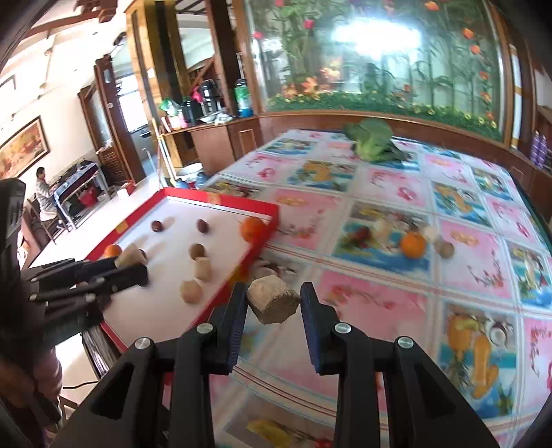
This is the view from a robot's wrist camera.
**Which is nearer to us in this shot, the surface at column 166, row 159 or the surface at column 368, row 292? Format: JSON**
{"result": "surface at column 368, row 292"}

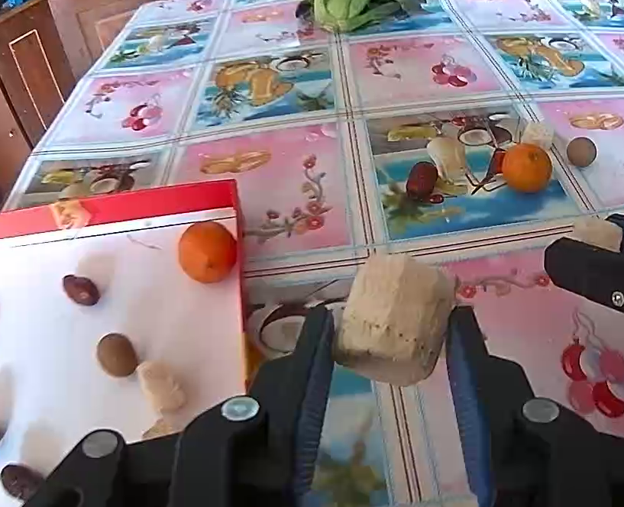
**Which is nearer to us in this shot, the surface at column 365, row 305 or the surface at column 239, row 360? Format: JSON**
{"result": "surface at column 365, row 305"}

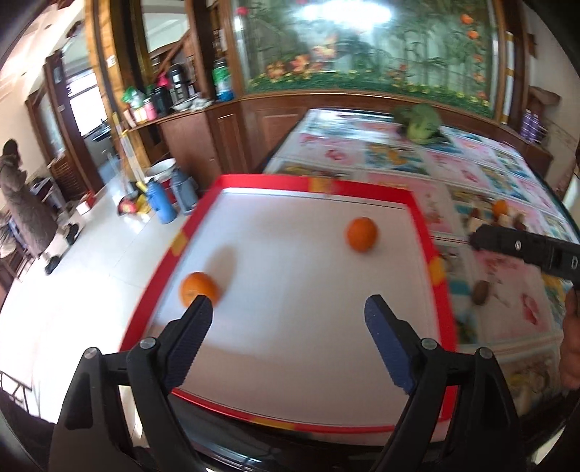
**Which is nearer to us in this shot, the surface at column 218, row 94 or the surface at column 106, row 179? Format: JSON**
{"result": "surface at column 218, row 94"}

